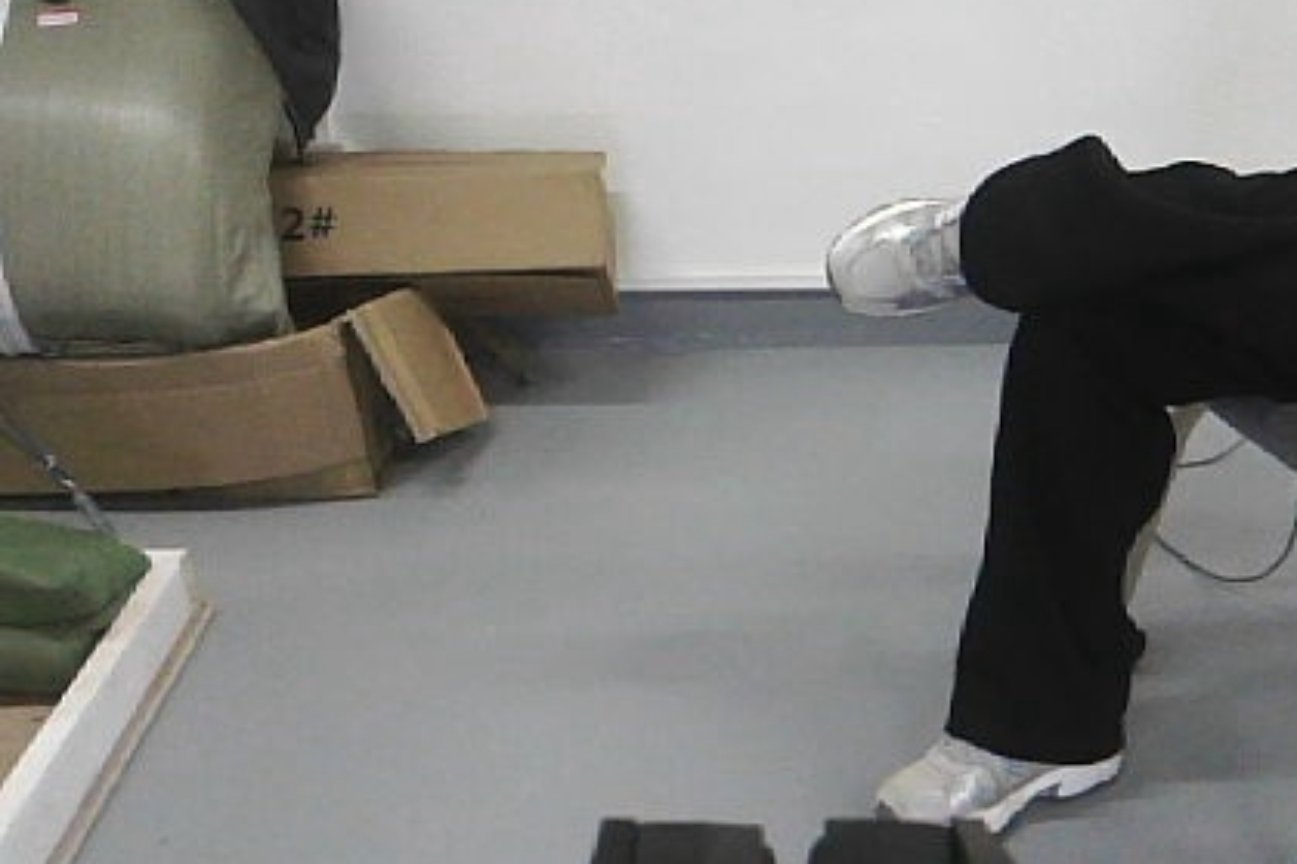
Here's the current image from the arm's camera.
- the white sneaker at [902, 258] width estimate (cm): 13
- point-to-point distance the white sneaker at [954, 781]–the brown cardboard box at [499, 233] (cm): 118
